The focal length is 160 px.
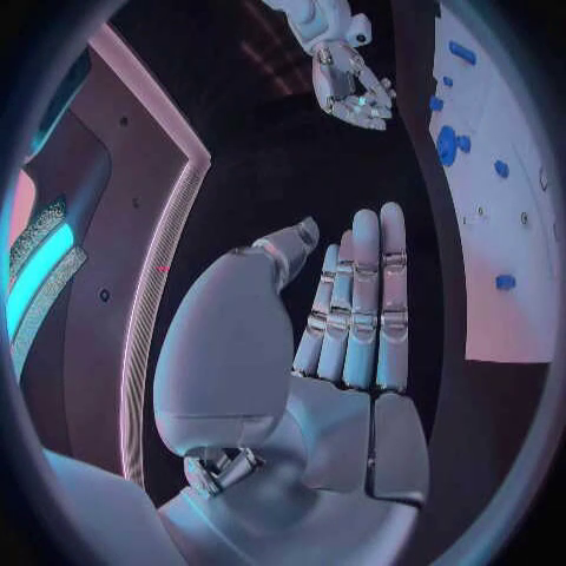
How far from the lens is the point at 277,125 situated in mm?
1078

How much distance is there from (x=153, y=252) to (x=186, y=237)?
0.992 ft

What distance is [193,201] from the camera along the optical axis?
1.303 m

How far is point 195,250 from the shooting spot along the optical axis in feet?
3.489

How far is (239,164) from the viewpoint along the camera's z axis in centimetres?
115.1

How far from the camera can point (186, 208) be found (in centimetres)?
125.2

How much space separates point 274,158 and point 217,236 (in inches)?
23.07

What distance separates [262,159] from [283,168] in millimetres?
242

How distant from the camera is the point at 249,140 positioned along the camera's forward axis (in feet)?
3.936

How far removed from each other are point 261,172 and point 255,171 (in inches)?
2.59

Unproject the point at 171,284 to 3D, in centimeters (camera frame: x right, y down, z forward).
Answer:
(-91.3, 1.6, 107.7)

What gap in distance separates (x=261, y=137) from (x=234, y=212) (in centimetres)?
64.1

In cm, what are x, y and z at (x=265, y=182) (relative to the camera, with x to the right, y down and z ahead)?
(-13.3, -52.4, 96.2)

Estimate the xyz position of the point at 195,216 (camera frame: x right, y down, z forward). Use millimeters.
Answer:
(-784, -454, 1199)

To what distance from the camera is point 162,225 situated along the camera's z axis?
1069 millimetres

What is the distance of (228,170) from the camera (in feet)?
3.947

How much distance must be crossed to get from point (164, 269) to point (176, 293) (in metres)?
0.239

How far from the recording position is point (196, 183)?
1.321 metres
